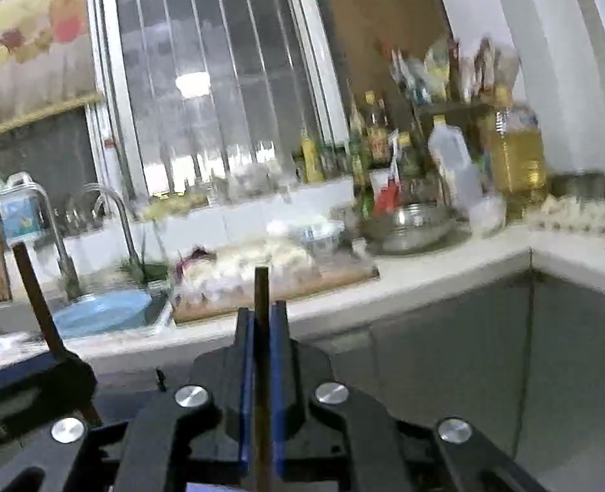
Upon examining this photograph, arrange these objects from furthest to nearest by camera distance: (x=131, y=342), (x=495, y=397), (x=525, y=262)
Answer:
(x=495, y=397), (x=525, y=262), (x=131, y=342)

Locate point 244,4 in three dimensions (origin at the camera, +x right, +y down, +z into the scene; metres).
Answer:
(-0.198, -0.893, 1.267)

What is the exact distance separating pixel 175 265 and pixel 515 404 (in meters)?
0.944

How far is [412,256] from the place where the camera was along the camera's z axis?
2.757 feet

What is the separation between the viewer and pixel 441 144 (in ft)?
3.293

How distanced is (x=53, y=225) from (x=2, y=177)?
430 millimetres

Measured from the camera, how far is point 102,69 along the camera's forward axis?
1.087 meters

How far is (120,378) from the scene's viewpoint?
62.7 cm

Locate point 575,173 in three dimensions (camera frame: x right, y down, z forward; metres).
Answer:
(0.788, -0.191, 0.927)

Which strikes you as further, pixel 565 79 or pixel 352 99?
pixel 352 99

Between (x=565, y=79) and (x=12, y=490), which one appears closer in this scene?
(x=12, y=490)

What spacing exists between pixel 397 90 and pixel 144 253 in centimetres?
93.3

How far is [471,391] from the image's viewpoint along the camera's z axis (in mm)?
764

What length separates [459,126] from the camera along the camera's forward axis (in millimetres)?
1039

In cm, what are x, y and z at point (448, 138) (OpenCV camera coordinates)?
(39.7, -28.0, 99.2)

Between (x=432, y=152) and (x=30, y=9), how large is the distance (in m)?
1.415

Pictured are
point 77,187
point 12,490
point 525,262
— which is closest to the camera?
point 12,490

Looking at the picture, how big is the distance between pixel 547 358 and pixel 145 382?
2.642 ft

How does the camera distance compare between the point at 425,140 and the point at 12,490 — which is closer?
the point at 12,490

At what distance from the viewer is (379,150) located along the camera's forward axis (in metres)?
1.196

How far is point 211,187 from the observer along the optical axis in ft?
3.869

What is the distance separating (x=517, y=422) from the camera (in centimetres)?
82.0

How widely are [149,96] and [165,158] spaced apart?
0.772 feet
